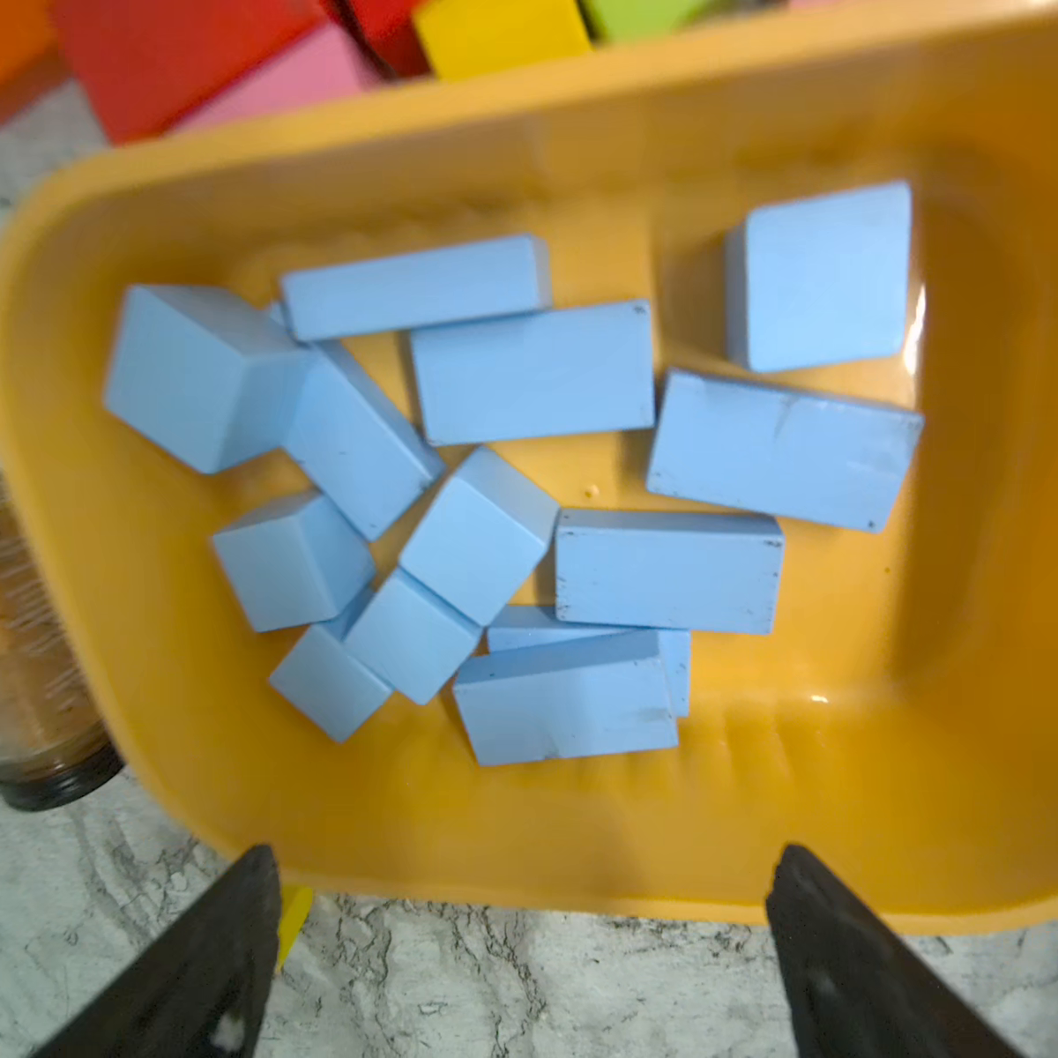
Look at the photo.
Question: Fingers open to 70 mm. Is the long blue block near (645, 567) narrow enough for them? True or false?
Answer: True.

Question: For a robot that picked up the yellow tray near (998, 714), which way would it carry it to reach the long blue block near (645, 567), left or right in the frame?
Answer: Left.

Question: Left or right: which way does the long blue block near (645, 567) travel to reach the yellow cube near (474, 34) in this shot?
Answer: Left.

Question: Using the long blue block near (645, 567) as the anchor, which vertical direction in the image is the yellow cube near (474, 34)? Answer up or down.
Answer: Up.

